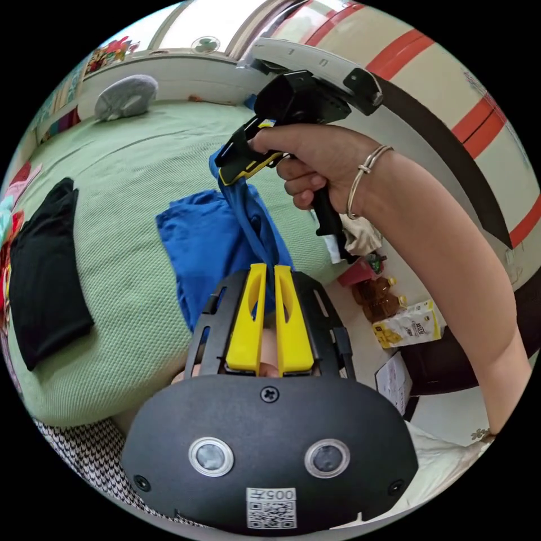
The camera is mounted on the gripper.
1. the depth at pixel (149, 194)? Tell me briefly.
Depth: 328 millimeters.
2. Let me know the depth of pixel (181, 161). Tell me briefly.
Around 417 millimeters.
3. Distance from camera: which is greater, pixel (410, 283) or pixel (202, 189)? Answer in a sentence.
Pixel (410, 283), it's more distant.
